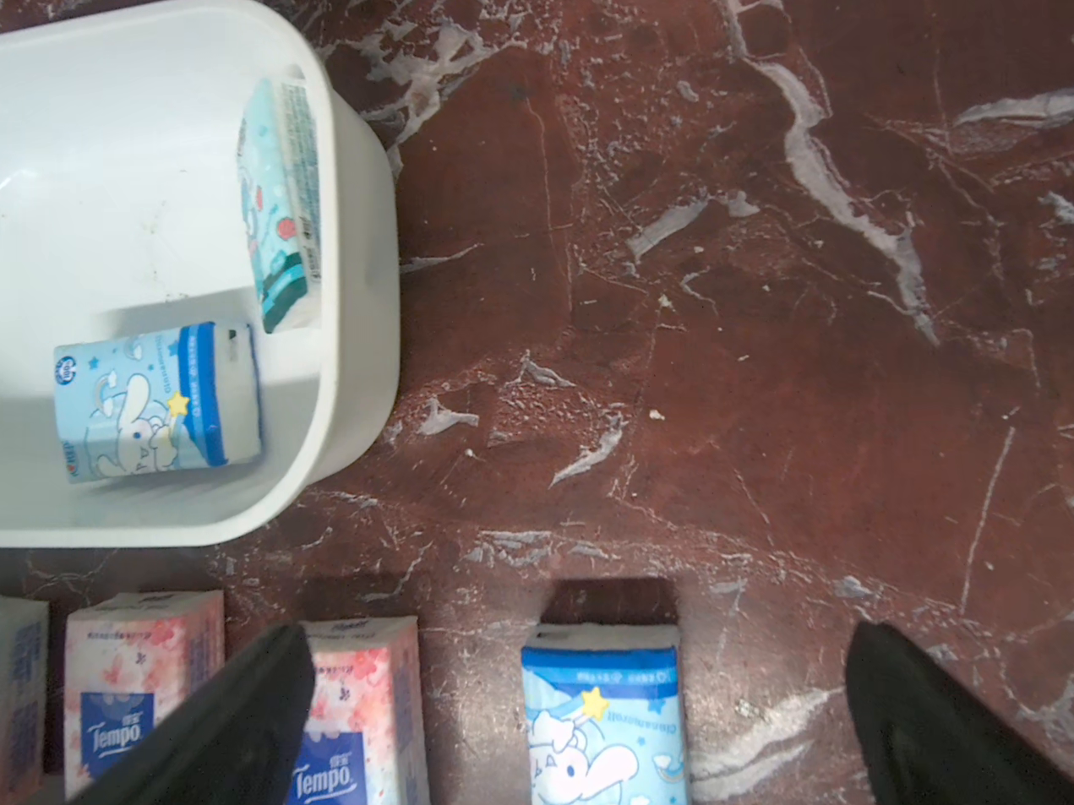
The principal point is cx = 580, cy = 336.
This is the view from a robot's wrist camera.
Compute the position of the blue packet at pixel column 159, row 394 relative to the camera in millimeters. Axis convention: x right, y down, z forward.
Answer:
(-159, 24, 218)
